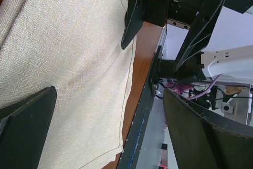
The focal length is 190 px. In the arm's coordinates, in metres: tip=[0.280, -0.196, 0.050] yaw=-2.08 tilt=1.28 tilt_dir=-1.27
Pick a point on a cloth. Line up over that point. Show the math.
Cloth: pixel (110, 136)
Going straight down, the gripper lands at: (62, 86)
Gap right in the picture: about 0.110 m
Gap up in the picture: about -0.097 m
Picture right, in the arm's axes = (cos(yaw), sin(yaw)) = (cos(-2.08), sin(-2.08)) = (-0.487, -0.873)
Picture up, in the arm's axes = (-sin(yaw), cos(yaw)) = (0.873, -0.487)
Move = gap right * picture right + gap up * picture up = 0.110 * (-0.487, -0.873) + (-0.097) * (0.873, -0.487) = (-0.138, -0.049) m
New position = tip + move = (0.280, -0.196) + (-0.138, -0.049) = (0.142, -0.245) m
Distance to move = sqrt((-0.138)^2 + (-0.049)^2) = 0.146 m
Lined up already (within 0.02 m)? 0.146 >= 0.02, so no
